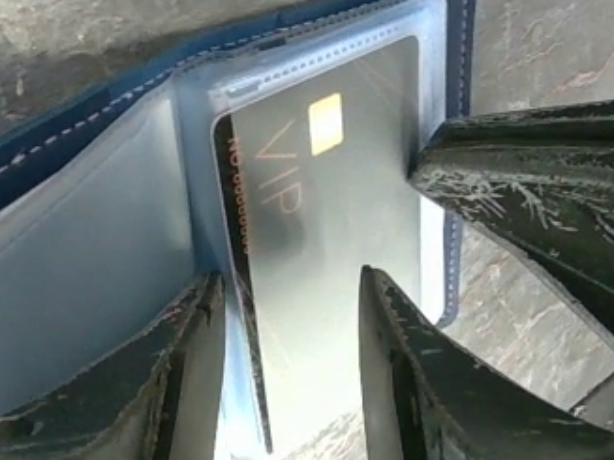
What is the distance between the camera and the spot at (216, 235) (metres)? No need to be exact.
0.14 m
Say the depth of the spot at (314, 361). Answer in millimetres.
169 mm
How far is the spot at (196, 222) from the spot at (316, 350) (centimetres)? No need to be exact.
4 cm
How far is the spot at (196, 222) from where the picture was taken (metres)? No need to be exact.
0.14 m
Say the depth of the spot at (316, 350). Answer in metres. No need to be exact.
0.17 m
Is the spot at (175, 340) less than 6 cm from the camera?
no
